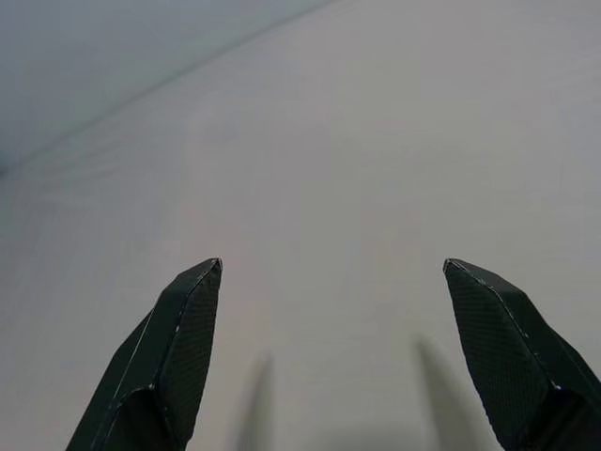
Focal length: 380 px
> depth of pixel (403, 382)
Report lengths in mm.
140
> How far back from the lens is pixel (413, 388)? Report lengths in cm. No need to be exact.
14
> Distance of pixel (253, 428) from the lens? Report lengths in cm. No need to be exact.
16
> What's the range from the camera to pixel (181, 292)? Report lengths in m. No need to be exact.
0.08
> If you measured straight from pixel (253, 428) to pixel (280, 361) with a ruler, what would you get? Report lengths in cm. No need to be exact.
3
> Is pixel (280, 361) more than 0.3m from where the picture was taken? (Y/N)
N.
